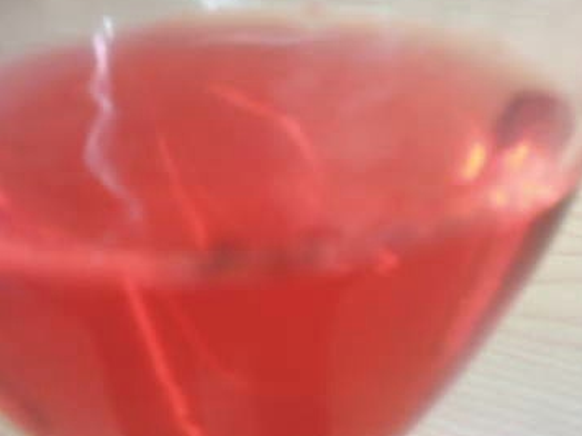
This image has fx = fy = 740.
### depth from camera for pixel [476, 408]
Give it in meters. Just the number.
0.202

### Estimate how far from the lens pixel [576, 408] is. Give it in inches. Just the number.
7.6

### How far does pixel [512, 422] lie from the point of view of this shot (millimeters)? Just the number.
196

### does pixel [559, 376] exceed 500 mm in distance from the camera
No.

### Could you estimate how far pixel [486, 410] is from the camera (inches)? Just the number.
7.9

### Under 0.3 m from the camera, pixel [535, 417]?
Yes.

